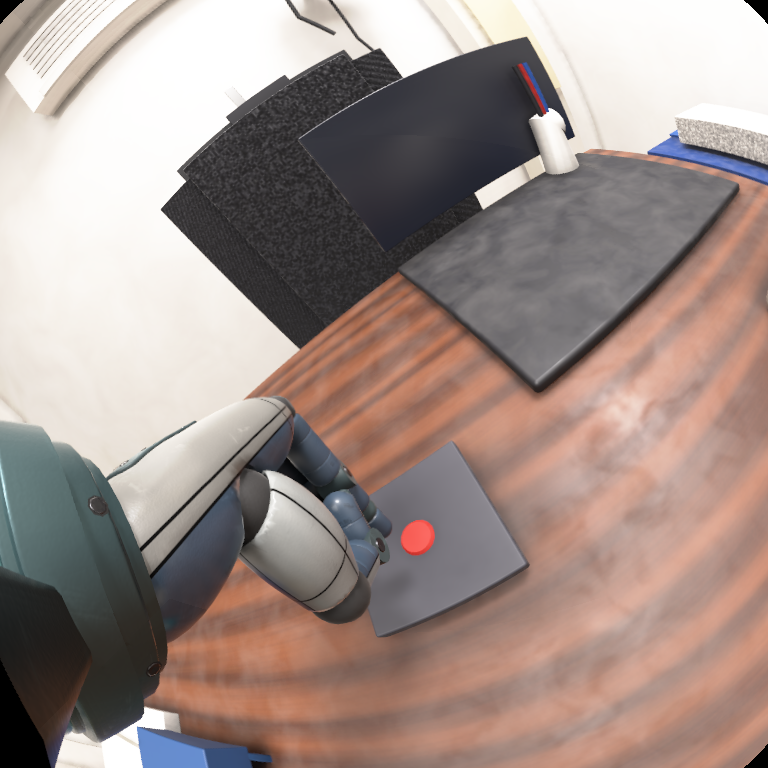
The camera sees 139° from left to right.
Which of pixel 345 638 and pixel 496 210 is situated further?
pixel 496 210

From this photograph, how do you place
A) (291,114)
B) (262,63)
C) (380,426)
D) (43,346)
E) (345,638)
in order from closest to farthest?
(345,638) < (380,426) < (291,114) < (262,63) < (43,346)

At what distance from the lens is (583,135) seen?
1.171 m

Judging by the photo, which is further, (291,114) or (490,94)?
(291,114)

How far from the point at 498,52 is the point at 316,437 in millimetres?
621

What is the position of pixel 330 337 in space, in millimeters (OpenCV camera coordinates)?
(-86, -75, 500)

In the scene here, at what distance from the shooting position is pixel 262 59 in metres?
0.706

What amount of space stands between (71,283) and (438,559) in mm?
1773

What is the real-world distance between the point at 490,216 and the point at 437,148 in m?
0.135

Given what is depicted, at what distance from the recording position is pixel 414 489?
224mm

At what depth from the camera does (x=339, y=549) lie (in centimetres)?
8.2

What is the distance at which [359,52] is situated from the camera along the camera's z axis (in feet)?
2.569

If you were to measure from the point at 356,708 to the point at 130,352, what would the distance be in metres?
1.682

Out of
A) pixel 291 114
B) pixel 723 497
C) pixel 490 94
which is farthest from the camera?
pixel 291 114

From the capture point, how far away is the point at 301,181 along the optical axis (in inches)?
21.95

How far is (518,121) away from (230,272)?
2.178 ft

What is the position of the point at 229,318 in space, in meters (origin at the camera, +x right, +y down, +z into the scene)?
(-0.705, -0.299, 1.311)

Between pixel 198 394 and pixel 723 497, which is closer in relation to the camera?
pixel 723 497

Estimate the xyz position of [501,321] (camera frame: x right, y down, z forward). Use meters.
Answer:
(0.112, -0.059, 0.284)

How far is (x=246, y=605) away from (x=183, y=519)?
31.1cm

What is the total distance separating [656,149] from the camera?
58.7 cm

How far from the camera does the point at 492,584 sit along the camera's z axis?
15.1 centimetres

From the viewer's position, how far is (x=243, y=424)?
8.9 centimetres
